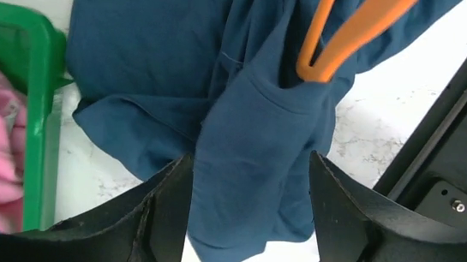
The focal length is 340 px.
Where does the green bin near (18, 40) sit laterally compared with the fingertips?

0.176m left.

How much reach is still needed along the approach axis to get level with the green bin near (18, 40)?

It's 0.125m.

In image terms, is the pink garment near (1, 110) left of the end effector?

Yes.

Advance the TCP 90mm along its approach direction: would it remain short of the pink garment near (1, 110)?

No.

